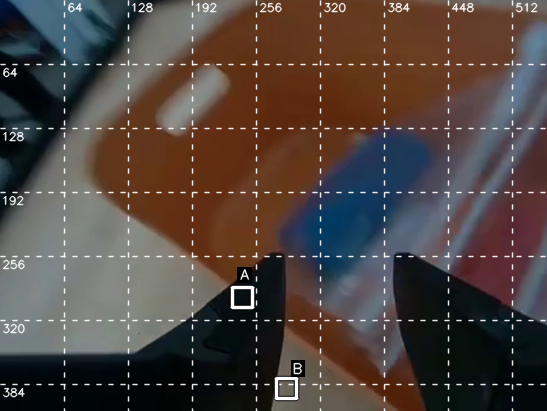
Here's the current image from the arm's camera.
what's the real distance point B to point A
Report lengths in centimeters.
19 cm
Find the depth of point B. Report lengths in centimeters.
24 cm
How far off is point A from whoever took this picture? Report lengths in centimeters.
8 cm
